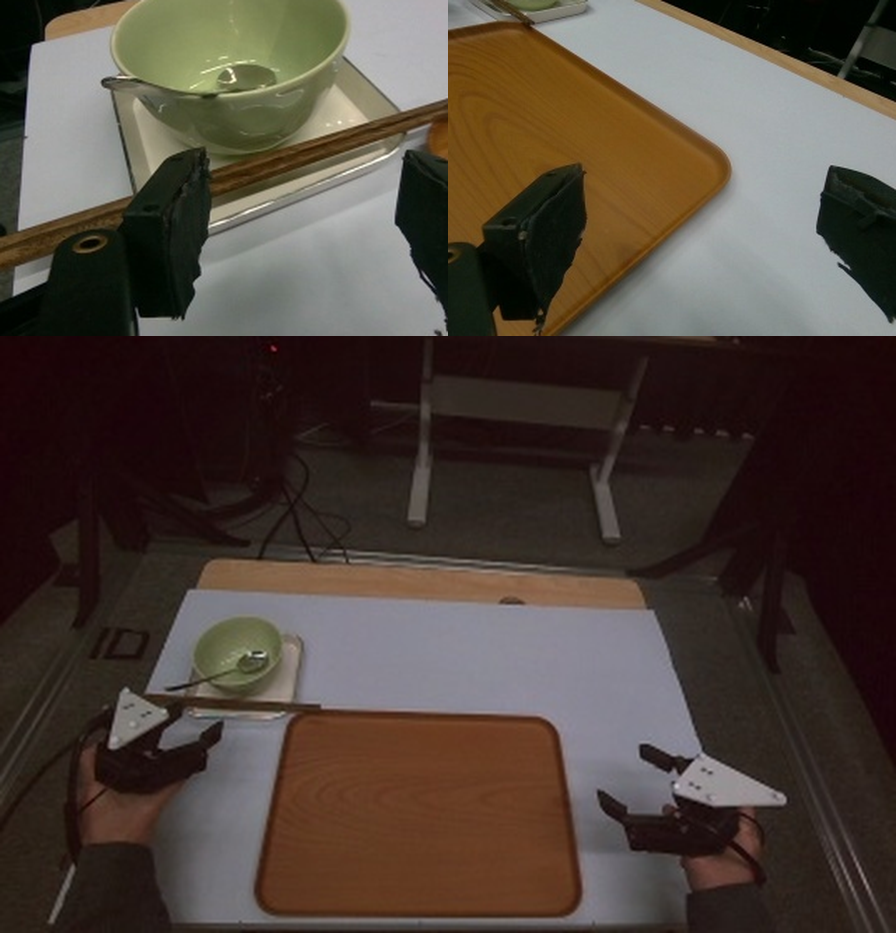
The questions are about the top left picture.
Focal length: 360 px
dist the spot at column 0, row 150 to the small white square plate located at column 352, row 110 ... 122 cm
measured depth of the green bowl located at column 232, row 57 ... 24 cm
the metal spoon located at column 247, row 77 camera range ... 24 cm
depth at the small white square plate located at column 352, row 110 ... 22 cm
sensor-to-spot at column 317, row 24 distance ... 20 cm
relative depth the spot at column 26, row 162 wrt the spot at column 277, row 294 ... 8 cm
camera range gap the spot at column 0, row 150 over the spot at column 202, row 126 ... 102 cm
